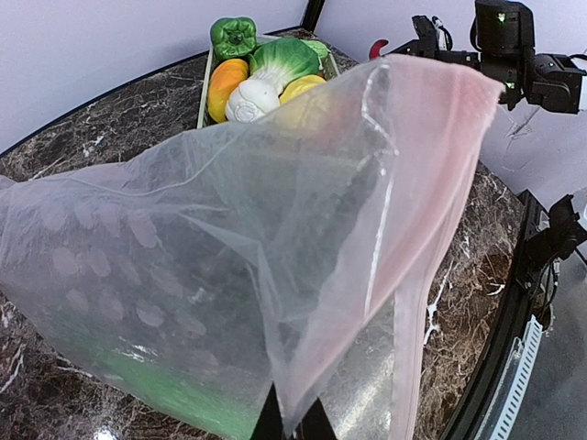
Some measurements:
pixel x=76, y=17 depth estimate: 320 mm.
pixel x=207, y=377 observed depth: 218 mm.
camera depth of pixel x=368, y=26: 667 mm.
pixel x=134, y=326 z-depth: 233 mm.
depth reading for pixel x=141, y=331: 232 mm.
